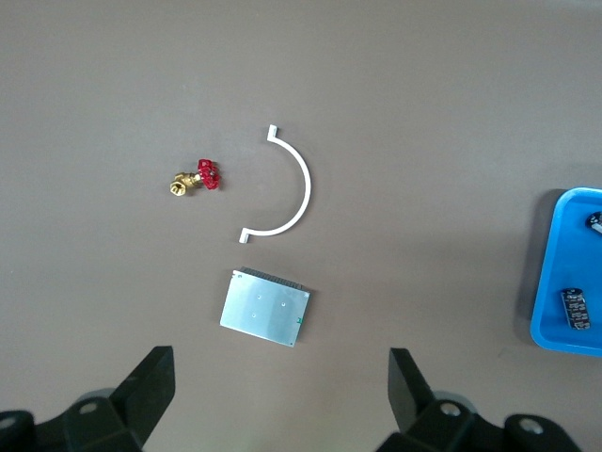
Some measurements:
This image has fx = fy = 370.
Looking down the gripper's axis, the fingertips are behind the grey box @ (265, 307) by 42.9 cm.
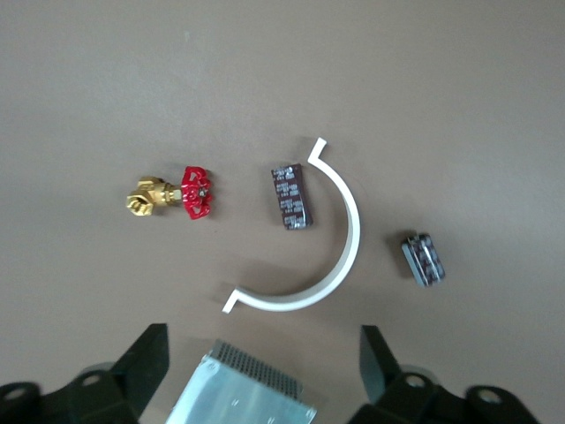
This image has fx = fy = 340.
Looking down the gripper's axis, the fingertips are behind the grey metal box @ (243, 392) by 17.2 cm.
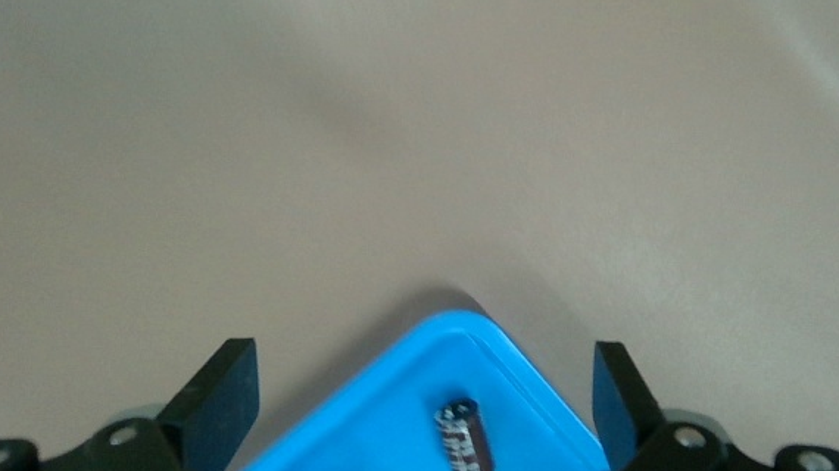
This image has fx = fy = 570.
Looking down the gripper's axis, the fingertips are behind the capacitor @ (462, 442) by 19.5 cm.
